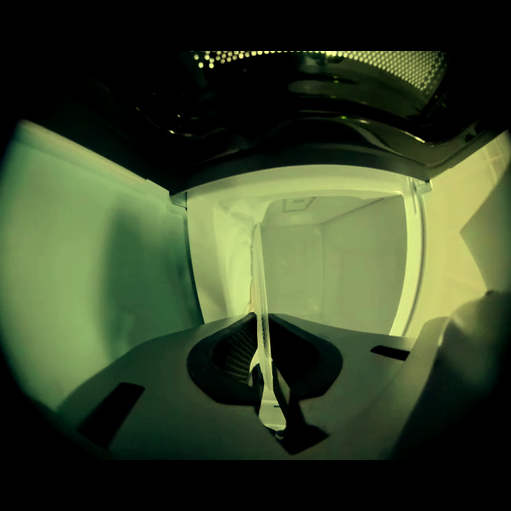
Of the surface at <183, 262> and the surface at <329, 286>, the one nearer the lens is the surface at <183, 262>.
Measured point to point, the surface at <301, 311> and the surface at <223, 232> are 35.8 centimetres apart.
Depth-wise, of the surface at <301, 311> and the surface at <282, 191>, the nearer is the surface at <282, 191>.
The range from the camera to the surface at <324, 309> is 31.6 centimetres.
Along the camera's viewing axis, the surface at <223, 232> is 11.4 centimetres out.
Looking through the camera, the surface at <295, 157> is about 6.0 centimetres away.
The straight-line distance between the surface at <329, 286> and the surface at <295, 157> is 32.7 centimetres.
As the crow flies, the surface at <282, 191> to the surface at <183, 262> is 12.1 centimetres.
